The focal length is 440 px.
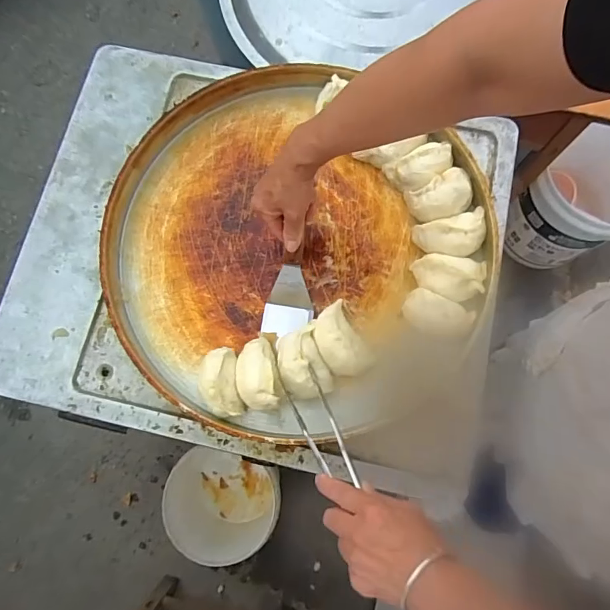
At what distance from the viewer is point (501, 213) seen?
2.274 feet

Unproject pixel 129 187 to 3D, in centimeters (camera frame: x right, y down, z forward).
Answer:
(-26.4, -17.7, 66.2)

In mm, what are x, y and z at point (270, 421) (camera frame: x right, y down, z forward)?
(-48, 163, 628)

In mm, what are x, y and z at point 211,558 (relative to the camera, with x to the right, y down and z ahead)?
(-212, 576, 1033)

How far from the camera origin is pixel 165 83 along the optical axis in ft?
2.52

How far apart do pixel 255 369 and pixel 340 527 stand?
0.21m

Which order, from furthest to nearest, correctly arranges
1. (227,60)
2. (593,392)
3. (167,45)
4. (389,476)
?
(167,45)
(227,60)
(389,476)
(593,392)

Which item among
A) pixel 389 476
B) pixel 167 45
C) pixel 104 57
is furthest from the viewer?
pixel 167 45

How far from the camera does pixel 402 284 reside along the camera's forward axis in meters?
0.65

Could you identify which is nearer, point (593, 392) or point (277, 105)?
point (593, 392)

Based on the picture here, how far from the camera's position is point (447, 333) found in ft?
1.85

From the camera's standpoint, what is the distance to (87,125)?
75.6cm

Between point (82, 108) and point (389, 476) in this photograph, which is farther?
point (82, 108)

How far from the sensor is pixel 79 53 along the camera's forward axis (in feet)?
5.39

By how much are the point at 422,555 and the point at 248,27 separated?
2.723 ft

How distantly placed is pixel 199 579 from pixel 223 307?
98.9 centimetres

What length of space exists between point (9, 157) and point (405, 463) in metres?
1.65

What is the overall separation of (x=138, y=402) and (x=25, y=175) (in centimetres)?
125.3

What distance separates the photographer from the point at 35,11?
64.40 inches

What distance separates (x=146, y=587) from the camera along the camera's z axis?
125.5 centimetres

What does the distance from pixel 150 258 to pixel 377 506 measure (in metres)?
0.47

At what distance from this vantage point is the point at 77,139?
75.4 cm

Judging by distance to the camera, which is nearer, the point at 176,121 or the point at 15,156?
the point at 176,121
